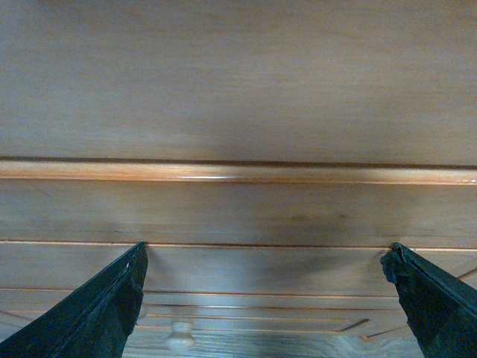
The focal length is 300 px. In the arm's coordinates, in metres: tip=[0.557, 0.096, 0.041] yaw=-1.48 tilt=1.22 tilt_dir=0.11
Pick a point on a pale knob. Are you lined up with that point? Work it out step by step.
Pale knob: at (179, 335)
Going straight down, the gripper lands at: (262, 249)
Gap right in the image: about -0.060 m
Gap up in the image: about 0.007 m, after correcting for the viewing angle (in raw pixels, the point is below the landing spot)
Image right, in the arm's axes = (cos(yaw), sin(yaw)) = (cos(-1.48), sin(-1.48)) = (0.091, -0.996)
Image up, in the arm's axes = (-sin(yaw), cos(yaw)) = (0.996, 0.091)
Move = gap right * image right + gap up * image up = -0.060 * (0.091, -0.996) + 0.007 * (0.996, 0.091) = (0.002, 0.060) m
Goal = tip + move = (0.557, 0.096) + (0.002, 0.060) = (0.559, 0.156) m
Distance to move = sqrt(0.002^2 + 0.060^2) = 0.060 m
Lined up (within 0.02 m)? 0.060 >= 0.02, so no
